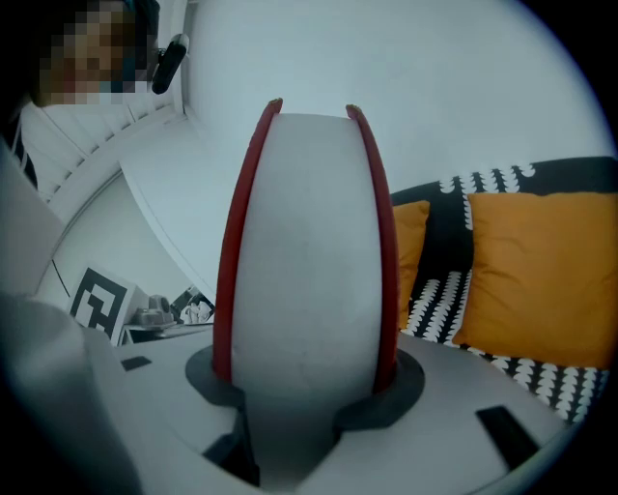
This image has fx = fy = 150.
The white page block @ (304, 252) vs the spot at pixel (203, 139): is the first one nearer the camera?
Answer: Yes
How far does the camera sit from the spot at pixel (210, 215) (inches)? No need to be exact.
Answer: 53 inches
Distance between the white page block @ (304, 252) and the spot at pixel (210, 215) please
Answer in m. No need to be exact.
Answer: 1.69 metres
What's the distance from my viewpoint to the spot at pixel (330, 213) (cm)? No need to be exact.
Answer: 7 centimetres
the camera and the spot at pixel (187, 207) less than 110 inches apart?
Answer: Yes
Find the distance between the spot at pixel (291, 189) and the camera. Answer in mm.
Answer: 67 millimetres
